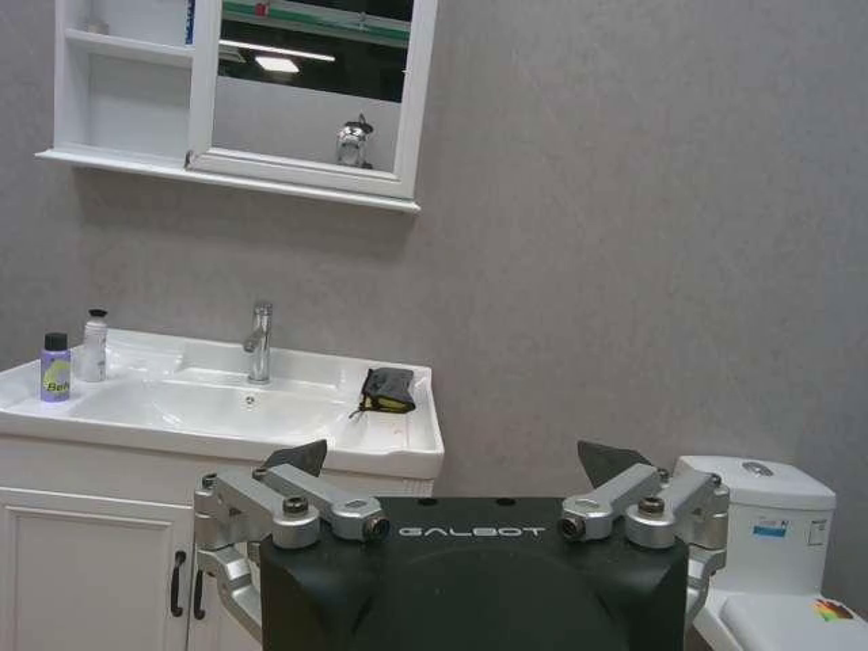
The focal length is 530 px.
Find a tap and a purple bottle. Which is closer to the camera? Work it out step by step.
Tap: pixel (258, 345), depth: about 120.4 cm
Purple bottle: pixel (56, 358), depth: about 93.1 cm
Depths: 93.1 < 120.4
Answer: purple bottle
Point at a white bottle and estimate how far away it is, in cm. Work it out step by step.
Position in the image: (91, 362)
Edges: (91, 381), (94, 310)
Size in the image = sqrt((94 - 91)^2 + (381 - 310)^2) = 71 px
True size: about 15.0 cm
Distance from the camera = focal length * true size / size in the image = 530 * 15.0 / 71 = 112.0 cm
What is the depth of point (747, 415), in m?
1.399
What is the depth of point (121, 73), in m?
1.162
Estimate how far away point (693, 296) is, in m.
1.328
